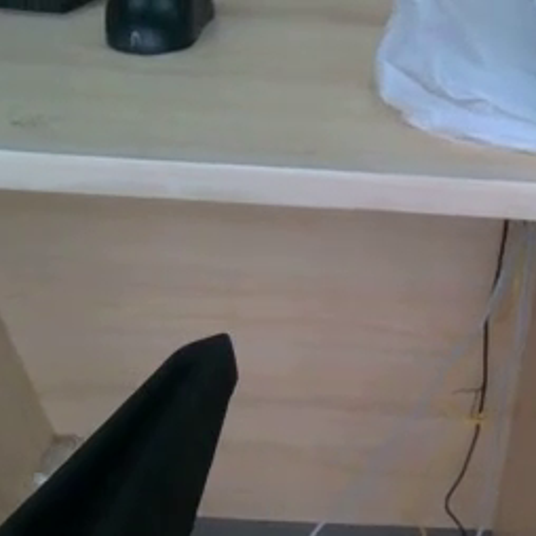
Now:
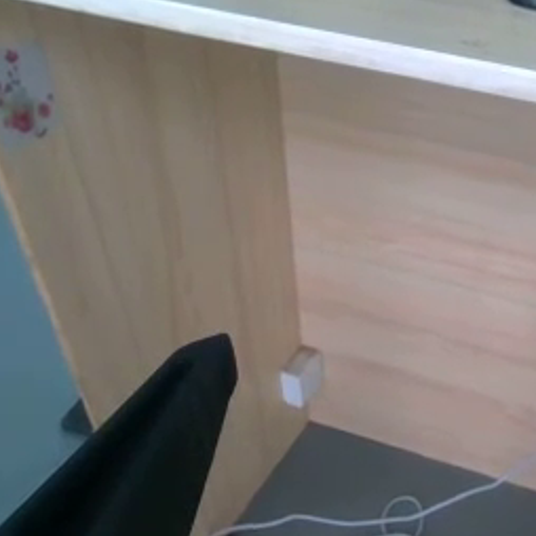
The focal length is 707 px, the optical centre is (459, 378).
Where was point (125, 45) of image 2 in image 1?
out of view
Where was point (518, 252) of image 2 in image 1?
[268, 291]
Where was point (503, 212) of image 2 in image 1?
[239, 252]
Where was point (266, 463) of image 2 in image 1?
out of view
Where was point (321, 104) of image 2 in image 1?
out of view
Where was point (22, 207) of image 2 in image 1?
out of view
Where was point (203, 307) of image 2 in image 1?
out of view
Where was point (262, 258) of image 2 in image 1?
out of view
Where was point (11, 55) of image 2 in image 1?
out of view
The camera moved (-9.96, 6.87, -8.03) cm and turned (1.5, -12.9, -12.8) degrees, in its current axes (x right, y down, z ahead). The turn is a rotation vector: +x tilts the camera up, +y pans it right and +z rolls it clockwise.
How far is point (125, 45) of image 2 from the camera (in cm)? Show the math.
In image 1: out of view, so can't triangulate
Depth ≈ 74.8 cm
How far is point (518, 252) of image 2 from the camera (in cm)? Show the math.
In image 1: (268, 291)
Lens distortion: small
Corrected for the turn = (268, 291) rotated by (-1.5, 12.9, 12.8) degrees = (452, 291)
Parallax in x = 452 − 518 = -66 px
Pixels from centre = 452 − 459 = -7 px
Depth = (focal length × move right − pixels from centre × move ahead) ÷ parallax = (707 × (-9.96) − (-7) × (-8.03)) ÷ (-66) = (-7041.72 − 56.21) ÷ (-66) = -7097.93 ÷ (-66) = 107.5 cm
